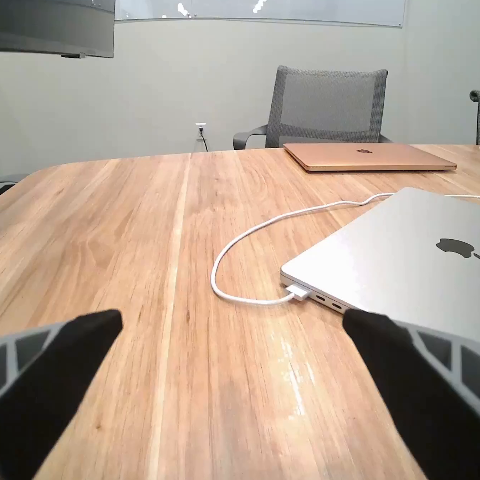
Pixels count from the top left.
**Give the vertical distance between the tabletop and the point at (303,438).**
0.0cm.

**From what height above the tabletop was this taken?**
18.1cm.

